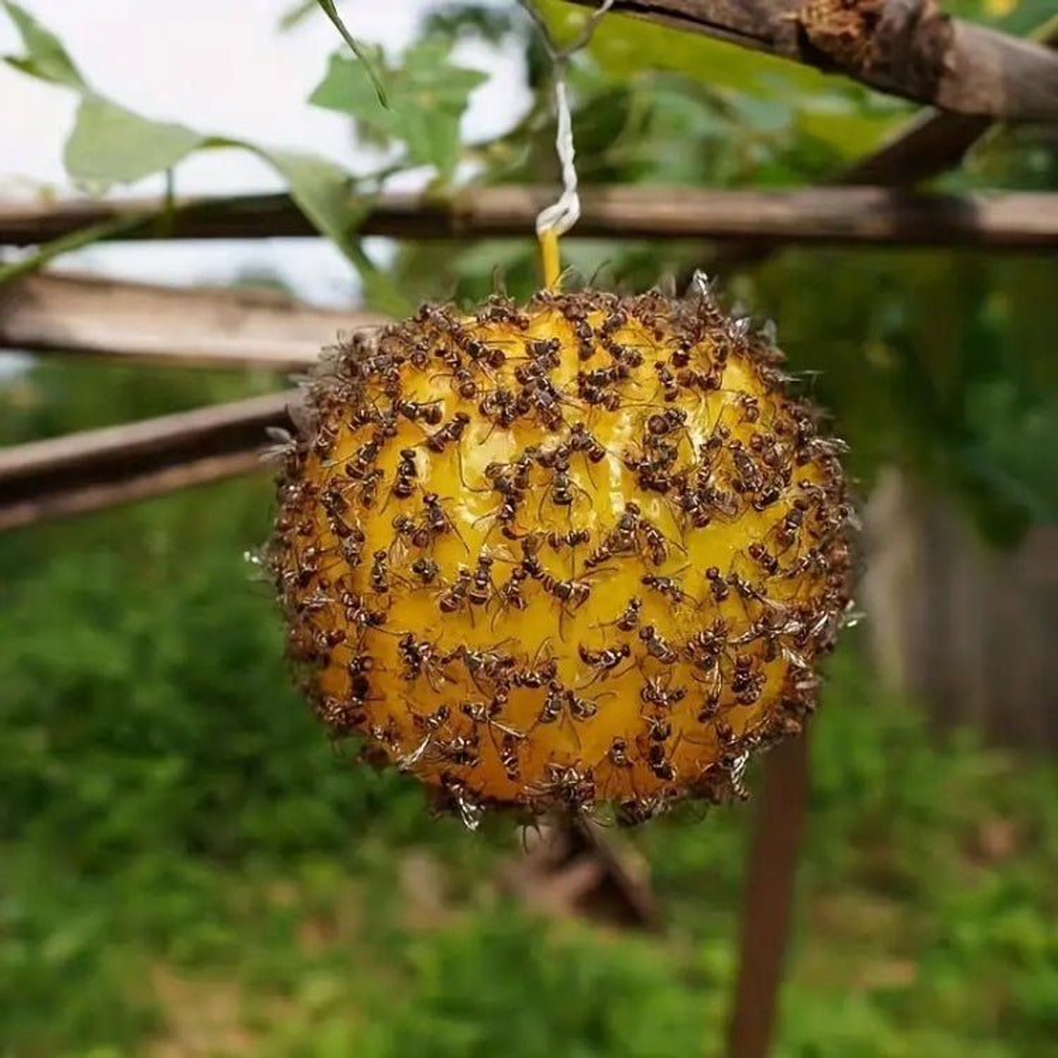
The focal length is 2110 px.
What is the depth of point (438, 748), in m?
0.348
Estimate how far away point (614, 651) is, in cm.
34.0
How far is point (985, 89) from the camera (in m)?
0.435
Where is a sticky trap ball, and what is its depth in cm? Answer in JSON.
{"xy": [563, 549], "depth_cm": 34.1}
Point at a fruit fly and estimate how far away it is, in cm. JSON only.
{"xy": [428, 737], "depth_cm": 34.8}
